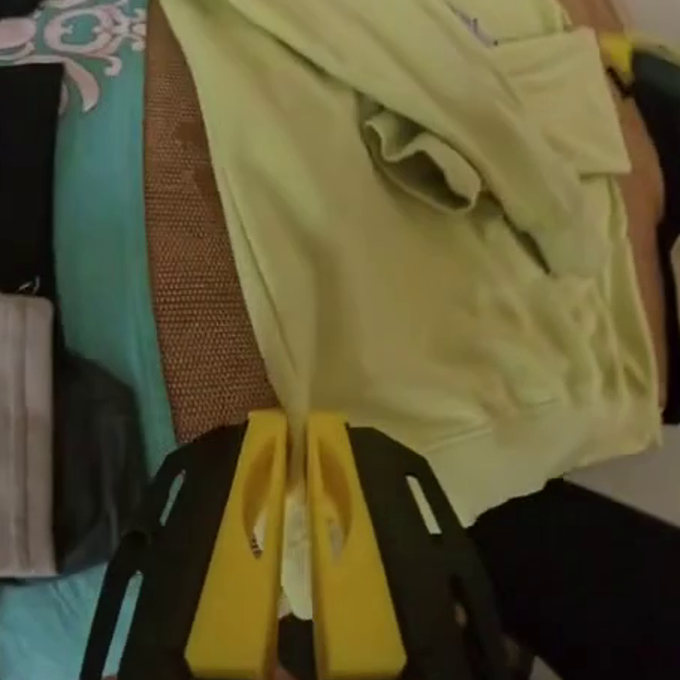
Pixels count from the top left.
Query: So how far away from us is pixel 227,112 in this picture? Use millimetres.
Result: ~187 millimetres.
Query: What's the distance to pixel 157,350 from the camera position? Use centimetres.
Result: ~17.4 centimetres.
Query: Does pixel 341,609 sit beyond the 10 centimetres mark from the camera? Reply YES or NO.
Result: NO.
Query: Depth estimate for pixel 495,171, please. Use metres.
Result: ~0.272 metres.
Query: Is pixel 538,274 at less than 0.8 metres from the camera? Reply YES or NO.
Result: YES.
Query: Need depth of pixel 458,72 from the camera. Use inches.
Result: ~10.0 inches.
